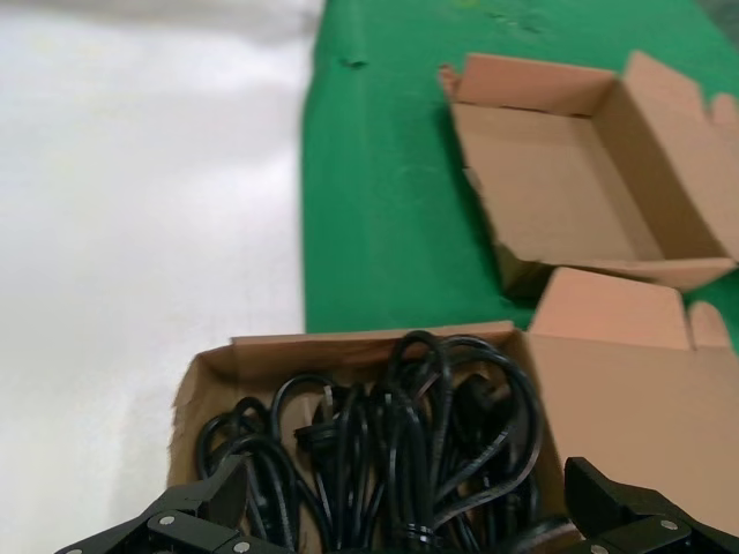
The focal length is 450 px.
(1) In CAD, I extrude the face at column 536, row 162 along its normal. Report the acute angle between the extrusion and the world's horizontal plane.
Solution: 88°
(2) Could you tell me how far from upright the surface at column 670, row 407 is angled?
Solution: 77°
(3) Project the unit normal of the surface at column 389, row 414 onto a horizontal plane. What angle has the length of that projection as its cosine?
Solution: 30°
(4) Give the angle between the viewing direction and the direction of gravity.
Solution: 33°
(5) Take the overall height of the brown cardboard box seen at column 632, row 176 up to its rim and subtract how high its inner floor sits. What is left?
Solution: 51 mm
